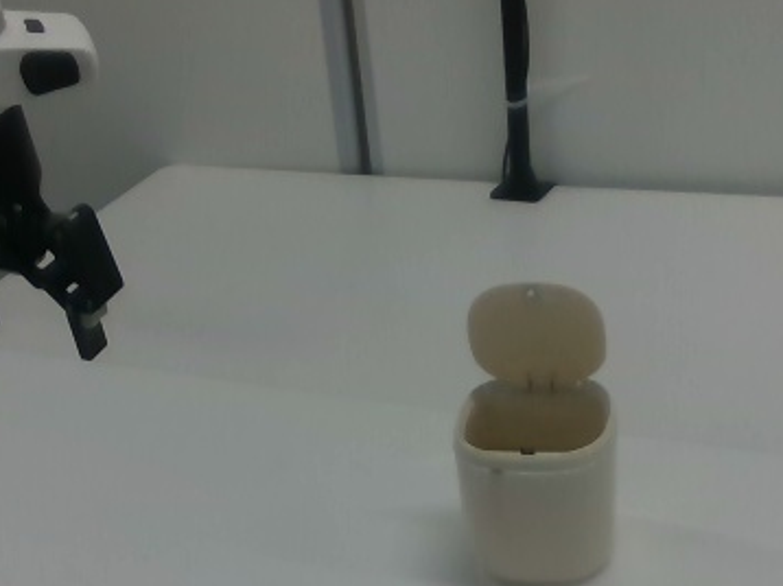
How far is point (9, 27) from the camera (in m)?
0.751
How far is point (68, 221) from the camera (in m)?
0.787
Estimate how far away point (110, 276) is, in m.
0.820
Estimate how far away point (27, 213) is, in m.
0.795
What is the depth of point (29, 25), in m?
0.761
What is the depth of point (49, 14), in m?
0.787
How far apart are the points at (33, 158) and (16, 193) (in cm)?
2.7
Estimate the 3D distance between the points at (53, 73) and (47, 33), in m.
0.023
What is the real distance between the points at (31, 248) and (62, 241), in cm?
3.0
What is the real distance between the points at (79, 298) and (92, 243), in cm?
3.9
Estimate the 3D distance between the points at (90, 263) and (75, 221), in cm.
2.7
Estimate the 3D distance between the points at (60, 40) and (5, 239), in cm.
12.7
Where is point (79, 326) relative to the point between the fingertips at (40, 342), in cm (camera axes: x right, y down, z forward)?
3.5, -0.6, -4.4
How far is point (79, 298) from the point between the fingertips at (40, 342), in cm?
7.3
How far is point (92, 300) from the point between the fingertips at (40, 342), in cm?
8.8
